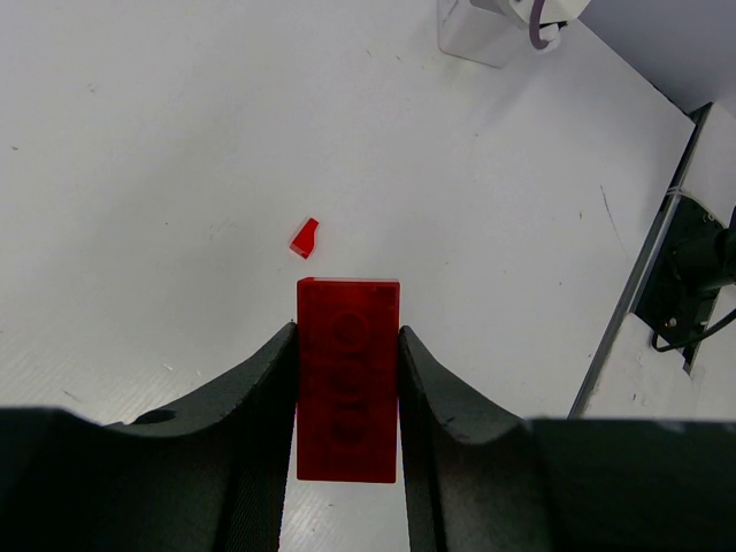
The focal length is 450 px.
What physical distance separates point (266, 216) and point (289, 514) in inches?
10.02

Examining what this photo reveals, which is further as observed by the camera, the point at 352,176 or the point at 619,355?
the point at 619,355

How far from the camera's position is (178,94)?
0.42 metres

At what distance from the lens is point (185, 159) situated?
1.329 ft

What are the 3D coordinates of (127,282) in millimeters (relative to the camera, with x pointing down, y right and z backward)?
(3, -196, -366)

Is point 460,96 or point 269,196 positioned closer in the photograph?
point 269,196

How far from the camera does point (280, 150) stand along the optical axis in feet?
1.43

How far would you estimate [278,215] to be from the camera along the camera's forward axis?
41.8 cm

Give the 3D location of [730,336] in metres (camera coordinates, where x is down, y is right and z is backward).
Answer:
(0.073, 0.462, -0.564)

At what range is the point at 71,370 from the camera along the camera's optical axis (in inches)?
13.35

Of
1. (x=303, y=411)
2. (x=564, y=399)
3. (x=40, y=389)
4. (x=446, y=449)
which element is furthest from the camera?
(x=564, y=399)

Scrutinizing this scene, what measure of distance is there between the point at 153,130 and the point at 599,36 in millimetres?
633

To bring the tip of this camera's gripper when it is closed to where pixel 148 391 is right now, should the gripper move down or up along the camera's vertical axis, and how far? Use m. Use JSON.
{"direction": "down", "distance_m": 0.071}

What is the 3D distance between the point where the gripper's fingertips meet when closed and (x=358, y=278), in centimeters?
27.7

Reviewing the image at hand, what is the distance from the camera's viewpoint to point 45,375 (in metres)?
0.33

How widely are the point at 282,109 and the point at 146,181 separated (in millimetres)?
147

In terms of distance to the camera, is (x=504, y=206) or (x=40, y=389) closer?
(x=40, y=389)

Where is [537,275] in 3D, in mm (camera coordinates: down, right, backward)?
(-4, 187, -490)

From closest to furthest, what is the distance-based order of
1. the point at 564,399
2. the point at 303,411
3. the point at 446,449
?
the point at 446,449 < the point at 303,411 < the point at 564,399

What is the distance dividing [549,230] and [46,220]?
1.607 feet

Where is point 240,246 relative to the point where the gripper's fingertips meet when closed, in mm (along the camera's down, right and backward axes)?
(-46, -106, -251)

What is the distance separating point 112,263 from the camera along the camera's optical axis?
0.37m

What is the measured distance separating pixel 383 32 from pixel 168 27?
0.746 feet

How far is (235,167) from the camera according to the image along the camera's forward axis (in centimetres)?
41.7

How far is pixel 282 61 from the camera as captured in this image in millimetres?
460

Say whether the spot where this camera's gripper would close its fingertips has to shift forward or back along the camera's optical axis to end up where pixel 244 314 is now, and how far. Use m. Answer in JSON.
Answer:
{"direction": "forward", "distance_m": 0.238}

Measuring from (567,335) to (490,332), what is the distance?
0.10 metres
